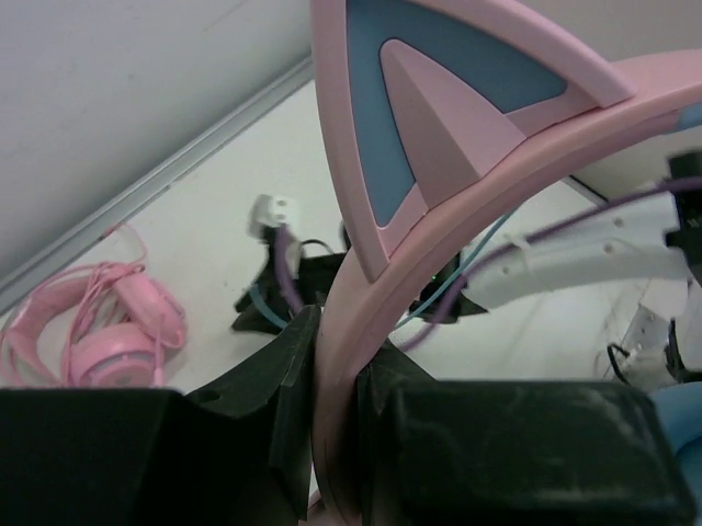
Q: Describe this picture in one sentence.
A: A black gripper holds a curved pink band with a pink and blue cat ear on it, above a white surface where a pair of pink headphones lies near a white and black robot arm.
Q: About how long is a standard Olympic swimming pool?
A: An Olympic swimming pool is 50 metres long.
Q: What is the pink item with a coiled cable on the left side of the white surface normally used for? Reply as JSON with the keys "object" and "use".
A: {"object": "headphones", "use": "listening to audio"}
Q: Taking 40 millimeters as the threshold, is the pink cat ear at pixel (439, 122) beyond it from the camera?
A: Yes.
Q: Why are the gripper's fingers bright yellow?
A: The gripper's fingers are black, not bright yellow.
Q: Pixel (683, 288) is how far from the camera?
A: Approx. 708 millimeters.
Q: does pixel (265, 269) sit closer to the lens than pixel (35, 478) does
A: No.
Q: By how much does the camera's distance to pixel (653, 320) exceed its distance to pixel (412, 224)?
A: Approx. 567 millimeters.
